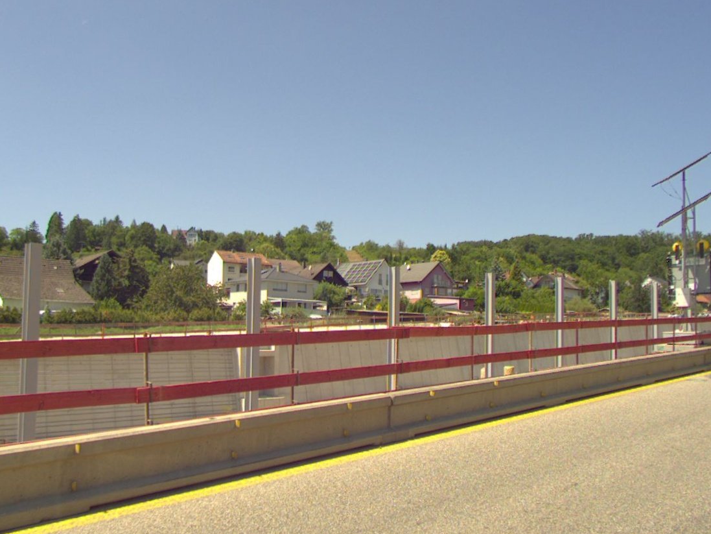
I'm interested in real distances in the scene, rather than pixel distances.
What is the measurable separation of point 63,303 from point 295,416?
111 ft

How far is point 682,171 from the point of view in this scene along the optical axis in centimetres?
2404

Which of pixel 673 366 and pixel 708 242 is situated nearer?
pixel 673 366

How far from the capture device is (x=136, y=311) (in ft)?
243

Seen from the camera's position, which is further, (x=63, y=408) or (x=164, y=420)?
(x=164, y=420)

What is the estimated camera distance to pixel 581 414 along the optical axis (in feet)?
30.4

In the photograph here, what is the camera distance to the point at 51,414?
3023cm

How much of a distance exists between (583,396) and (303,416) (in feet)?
108

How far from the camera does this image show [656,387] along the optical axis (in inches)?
487

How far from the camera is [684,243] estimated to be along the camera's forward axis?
80.0 feet

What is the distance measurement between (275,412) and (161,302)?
118ft

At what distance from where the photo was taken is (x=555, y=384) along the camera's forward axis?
10341 millimetres

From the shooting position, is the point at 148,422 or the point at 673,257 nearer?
the point at 673,257

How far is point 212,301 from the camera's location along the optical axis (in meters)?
74.3

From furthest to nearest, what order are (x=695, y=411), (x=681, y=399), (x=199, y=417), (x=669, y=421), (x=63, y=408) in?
(x=199, y=417)
(x=63, y=408)
(x=681, y=399)
(x=695, y=411)
(x=669, y=421)

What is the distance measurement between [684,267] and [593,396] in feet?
51.0

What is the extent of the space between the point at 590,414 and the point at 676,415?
45.1 inches

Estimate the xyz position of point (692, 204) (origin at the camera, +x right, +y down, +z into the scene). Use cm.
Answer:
(1071, -190, 2312)

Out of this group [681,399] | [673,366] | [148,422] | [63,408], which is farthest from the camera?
[148,422]

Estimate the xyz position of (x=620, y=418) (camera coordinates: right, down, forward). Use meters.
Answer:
(3.35, 1.91, 8.92)

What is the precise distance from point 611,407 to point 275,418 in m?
32.5

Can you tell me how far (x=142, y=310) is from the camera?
60950 millimetres

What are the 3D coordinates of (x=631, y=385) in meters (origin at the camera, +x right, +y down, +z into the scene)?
(4.89, 2.09, 12.54)
